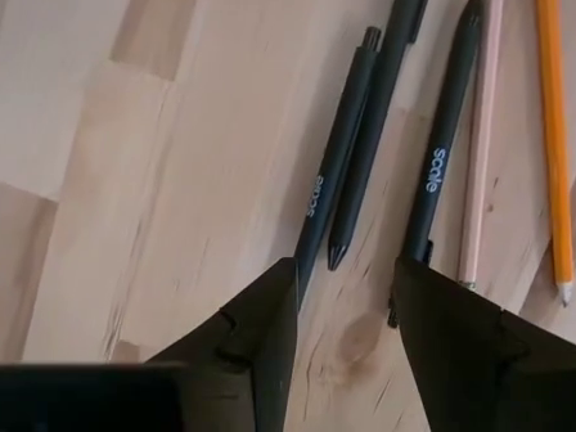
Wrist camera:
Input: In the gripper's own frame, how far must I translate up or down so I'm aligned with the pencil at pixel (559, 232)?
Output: Down 2.1 cm
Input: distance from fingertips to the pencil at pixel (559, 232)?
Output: About 12.3 cm
